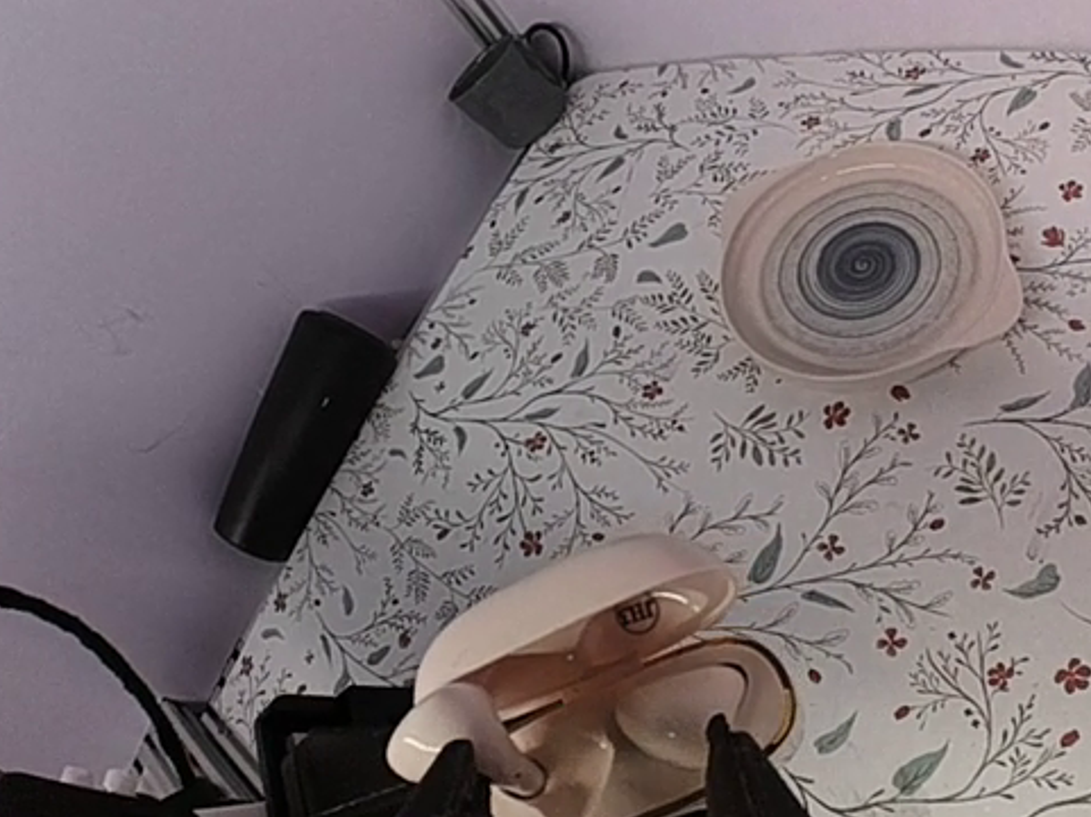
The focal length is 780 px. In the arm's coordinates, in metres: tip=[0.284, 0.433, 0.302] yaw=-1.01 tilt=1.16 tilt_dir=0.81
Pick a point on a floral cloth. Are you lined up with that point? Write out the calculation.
Floral cloth: at (1024, 563)
Going straight down, the gripper lands at: (648, 780)
Gap right in the picture ≈ 0.075 m
Gap up in the picture ≈ 0.109 m
Picture right, in the arm's axes = (cos(yaw), sin(yaw)) = (cos(-1.01), sin(-1.01)) = (0.532, -0.847)
Picture up, in the arm's axes = (-sin(yaw), cos(yaw)) = (0.847, 0.532)
Move = gap right · picture right + gap up · picture up = 0.075 · (0.532, -0.847) + 0.109 · (0.847, 0.532) = (0.132, -0.006) m
New position = tip + move = (0.284, 0.433) + (0.132, -0.006) = (0.416, 0.427) m
Distance to move = √(0.132² + (-0.006)²) = 0.132 m
Lined up (within 0.02 m)? 0.132 ≥ 0.02, so no
